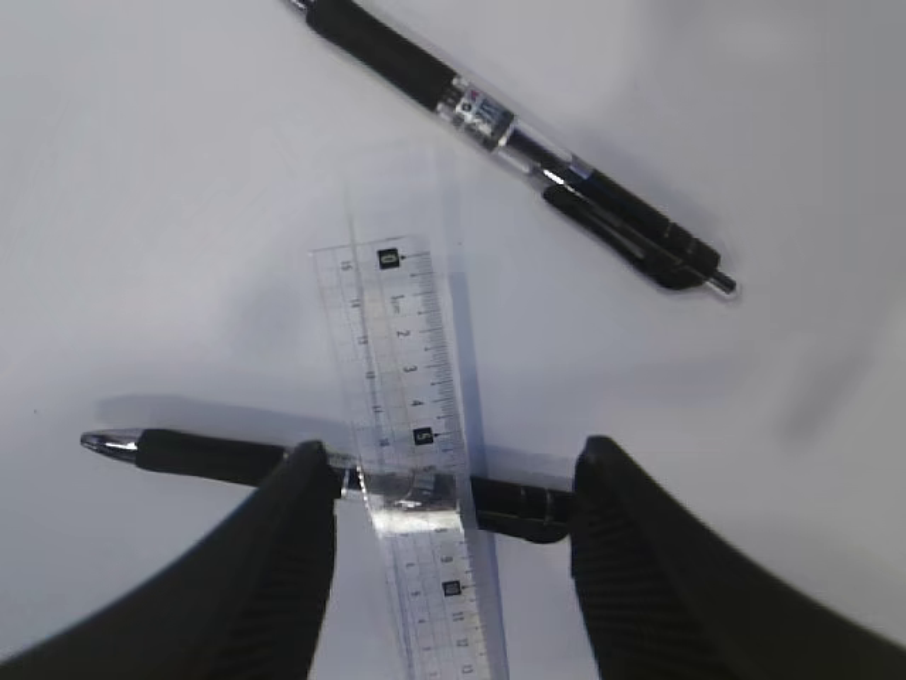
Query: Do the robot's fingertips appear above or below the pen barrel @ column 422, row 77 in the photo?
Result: In the photo, the robot's fingertips are below the pen barrel @ column 422, row 77.
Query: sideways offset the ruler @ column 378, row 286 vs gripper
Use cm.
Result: The side-to-side move that centers the gripper on the ruler @ column 378, row 286 is 1.7 cm left.
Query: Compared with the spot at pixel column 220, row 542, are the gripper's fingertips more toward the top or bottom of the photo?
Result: The gripper's fingertips are closer to the top edge than the spot at pixel column 220, row 542.
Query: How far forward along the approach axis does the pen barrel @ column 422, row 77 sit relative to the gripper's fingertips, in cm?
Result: Moving straight along its axis, the tool tip reaches the level of the pen barrel @ column 422, row 77 after 8.3 cm.
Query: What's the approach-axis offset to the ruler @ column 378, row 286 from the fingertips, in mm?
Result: Moving straight along its axis, the tool tip reaches the level of the ruler @ column 378, row 286 after 62 mm.
